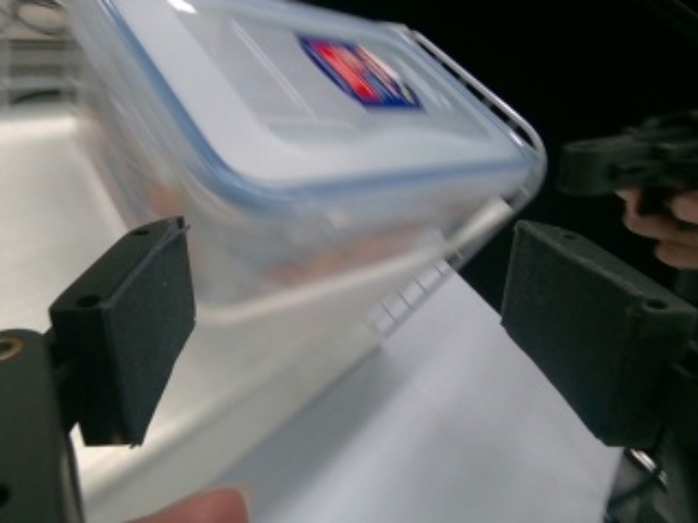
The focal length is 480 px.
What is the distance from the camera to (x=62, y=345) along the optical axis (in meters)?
0.071

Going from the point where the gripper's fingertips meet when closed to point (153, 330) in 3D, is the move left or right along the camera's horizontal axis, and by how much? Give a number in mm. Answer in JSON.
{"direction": "left", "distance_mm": 34}

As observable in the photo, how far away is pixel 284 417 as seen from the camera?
14.58 inches

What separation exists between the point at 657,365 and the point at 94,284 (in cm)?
9.3

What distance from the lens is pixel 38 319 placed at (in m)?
0.325

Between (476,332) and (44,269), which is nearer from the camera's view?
(44,269)

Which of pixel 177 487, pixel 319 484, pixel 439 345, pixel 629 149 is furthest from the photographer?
pixel 439 345

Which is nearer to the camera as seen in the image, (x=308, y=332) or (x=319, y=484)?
(x=319, y=484)

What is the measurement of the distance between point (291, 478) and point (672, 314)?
0.335 m

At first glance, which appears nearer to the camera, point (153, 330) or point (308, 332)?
point (153, 330)

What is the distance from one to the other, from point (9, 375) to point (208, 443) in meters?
0.294

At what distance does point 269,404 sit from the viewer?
37.1 cm

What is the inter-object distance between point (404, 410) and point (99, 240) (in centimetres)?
31.9

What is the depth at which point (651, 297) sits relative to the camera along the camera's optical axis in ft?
0.259

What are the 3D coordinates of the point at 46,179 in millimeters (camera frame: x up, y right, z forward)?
(74, -272, 408)

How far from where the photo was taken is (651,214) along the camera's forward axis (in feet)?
1.019

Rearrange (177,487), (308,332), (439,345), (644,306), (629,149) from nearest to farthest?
(644,306) < (629,149) < (177,487) < (308,332) < (439,345)

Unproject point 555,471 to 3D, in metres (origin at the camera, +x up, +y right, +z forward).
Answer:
(-0.219, 0.213, 0.503)

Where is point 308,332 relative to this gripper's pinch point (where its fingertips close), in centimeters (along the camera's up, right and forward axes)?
(-7.0, -3.5, 32.9)

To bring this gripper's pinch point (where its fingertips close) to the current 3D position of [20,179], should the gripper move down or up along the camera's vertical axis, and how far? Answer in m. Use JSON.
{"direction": "up", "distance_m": 0.067}

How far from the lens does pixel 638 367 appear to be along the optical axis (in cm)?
8.1

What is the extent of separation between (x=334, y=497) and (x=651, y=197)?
0.305m

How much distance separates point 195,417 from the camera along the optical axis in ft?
1.096

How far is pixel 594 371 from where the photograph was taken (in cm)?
8.7

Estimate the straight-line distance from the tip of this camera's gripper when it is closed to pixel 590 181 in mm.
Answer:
189

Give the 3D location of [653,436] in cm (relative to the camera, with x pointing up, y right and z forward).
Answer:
(-3.0, 5.3, 8.5)

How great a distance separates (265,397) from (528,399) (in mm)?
337
